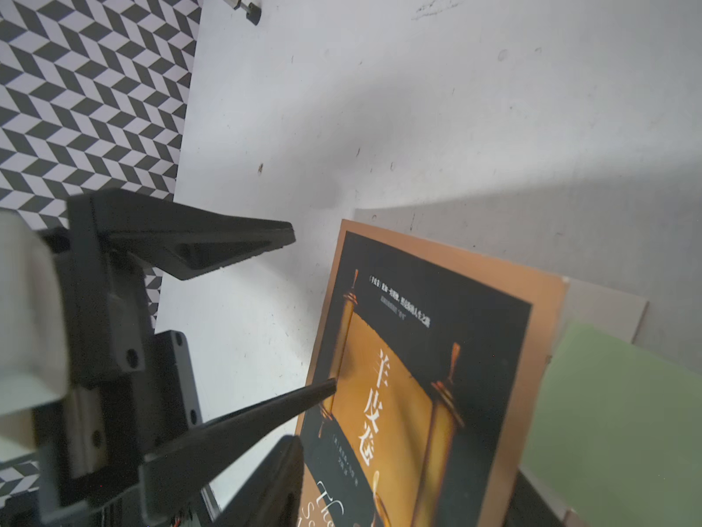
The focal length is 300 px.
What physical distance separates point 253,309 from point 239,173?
151 millimetres

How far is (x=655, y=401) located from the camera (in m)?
0.089

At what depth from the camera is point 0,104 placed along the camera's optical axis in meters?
0.398

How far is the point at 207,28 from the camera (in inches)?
18.37

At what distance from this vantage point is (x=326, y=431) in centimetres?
16.7

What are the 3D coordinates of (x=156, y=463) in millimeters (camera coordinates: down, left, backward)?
(65, 68, -101)

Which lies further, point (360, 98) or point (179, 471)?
point (360, 98)

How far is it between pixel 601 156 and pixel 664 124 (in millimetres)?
17

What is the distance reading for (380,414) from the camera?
12.9 centimetres

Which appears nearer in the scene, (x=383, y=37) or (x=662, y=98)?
(x=662, y=98)

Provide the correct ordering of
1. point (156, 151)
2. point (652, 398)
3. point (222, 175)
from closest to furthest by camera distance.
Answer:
point (652, 398)
point (222, 175)
point (156, 151)

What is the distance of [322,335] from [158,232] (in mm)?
106

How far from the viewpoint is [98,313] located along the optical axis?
0.100 metres

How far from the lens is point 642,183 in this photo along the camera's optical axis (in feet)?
0.333

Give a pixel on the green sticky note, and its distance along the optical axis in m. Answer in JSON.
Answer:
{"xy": [649, 434], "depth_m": 0.089}

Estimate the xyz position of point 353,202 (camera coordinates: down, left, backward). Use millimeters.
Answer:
(-38, -2, -196)

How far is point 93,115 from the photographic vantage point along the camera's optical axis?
18.20 inches

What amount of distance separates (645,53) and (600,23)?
0.021 meters
